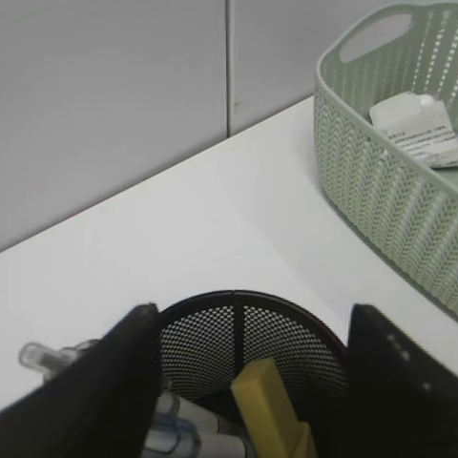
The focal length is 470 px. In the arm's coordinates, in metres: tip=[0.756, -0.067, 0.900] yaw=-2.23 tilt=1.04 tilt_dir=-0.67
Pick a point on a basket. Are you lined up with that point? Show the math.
Basket: at (395, 204)
Spot straight below the gripper: (244, 447)
Error right in the picture ≈ 0.076 m
Error up in the picture ≈ 0.103 m
Picture right, in the arm's axes = (cos(yaw), sin(yaw)) = (cos(-2.23), sin(-2.23)) = (-0.612, -0.790)
Picture up, in the arm's axes = (-sin(yaw), cos(yaw)) = (0.790, -0.612)
Move = error right × picture right + error up × picture up = 0.076 × (-0.612, -0.790) + 0.103 × (0.790, -0.612) = (0.035, -0.123) m
Goal = tip + move = (0.756, -0.067) + (0.035, -0.123) = (0.791, -0.190) m
Length of the move = √(0.035² + (-0.123)²) = 0.128 m
Lined up (within 0.02 m)? 0.128 ≥ 0.02, so no
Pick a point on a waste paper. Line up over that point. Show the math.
Waste paper: at (424, 138)
Spot straight below the gripper: (244, 447)
Error right in the picture ≈ 0.122 m
Error up in the picture ≈ 0.191 m
Picture right, in the arm's axes = (cos(yaw), sin(yaw)) = (cos(-2.23), sin(-2.23)) = (-0.612, -0.790)
Picture up, in the arm's axes = (-sin(yaw), cos(yaw)) = (0.790, -0.612)
Move = error right × picture right + error up × picture up = 0.122 × (-0.612, -0.790) + 0.191 × (0.790, -0.612) = (0.076, -0.213) m
Goal = tip + move = (0.756, -0.067) + (0.076, -0.213) = (0.832, -0.280) m
Length of the move = √(0.076² + (-0.213)²) = 0.226 m
Lined up to begin with (within 0.02 m)? 0.226 ≥ 0.02, so no
